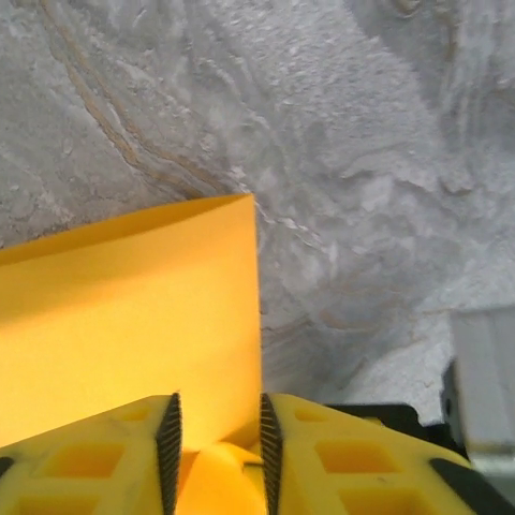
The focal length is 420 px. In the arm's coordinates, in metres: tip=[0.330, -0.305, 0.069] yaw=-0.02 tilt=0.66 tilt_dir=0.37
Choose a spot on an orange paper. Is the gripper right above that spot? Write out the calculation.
Orange paper: at (62, 327)
Where the gripper would land: (129, 344)
Gap right in the picture ≈ -0.019 m
Gap up in the picture ≈ 0.009 m
Picture right, in the arm's axes = (cos(yaw), sin(yaw)) = (cos(-0.02), sin(-0.02)) = (1.000, -0.020)
Picture up, in the arm's axes = (-sin(yaw), cos(yaw)) = (0.020, 1.000)
Move = gap right × picture right + gap up × picture up = -0.019 × (1.000, -0.020) + 0.009 × (0.020, 1.000) = (-0.019, 0.009) m
Goal = tip + move = (0.330, -0.305) + (-0.019, 0.009) = (0.311, -0.296) m
Distance to move = √((-0.019)² + 0.009²) = 0.021 m
Lined up (within 0.02 m)? 0.021 ≥ 0.02, so no
